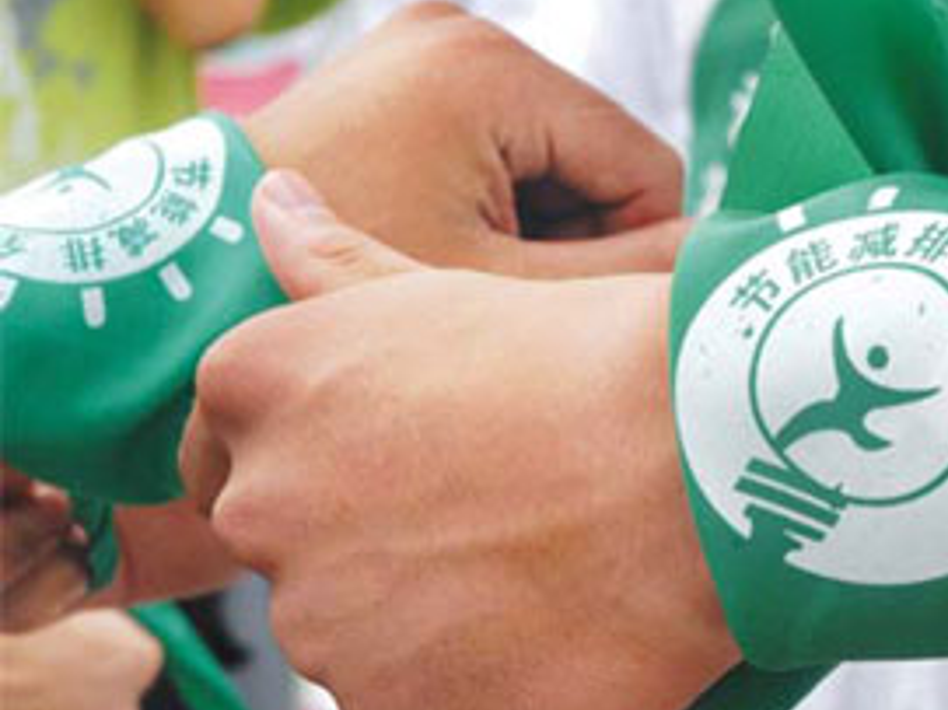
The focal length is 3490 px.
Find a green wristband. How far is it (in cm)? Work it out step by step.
Pixel: (883, 424)
Endpoints: (827, 194), (939, 652)
Apparent size = sqrt((939 - 827)^2 + (652 - 194)^2) = 471 px
Physical size: about 7.6 cm
Depth = focal length * physical size / apparent size = 3490 * 7.6 / 471 = 56.3 cm
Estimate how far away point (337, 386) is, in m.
0.609
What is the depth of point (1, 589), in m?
0.802
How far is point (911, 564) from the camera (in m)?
0.562
